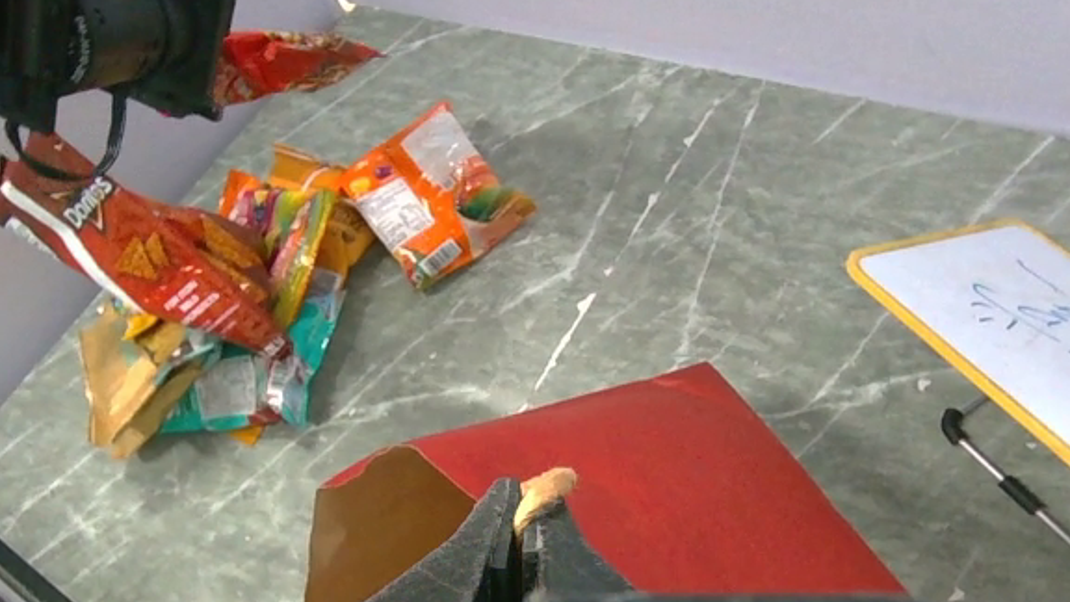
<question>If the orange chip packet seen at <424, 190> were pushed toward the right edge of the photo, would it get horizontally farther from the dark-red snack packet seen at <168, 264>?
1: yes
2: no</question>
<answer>1</answer>
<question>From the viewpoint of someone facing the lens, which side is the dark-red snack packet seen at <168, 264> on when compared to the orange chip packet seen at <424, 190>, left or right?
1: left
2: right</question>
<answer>2</answer>
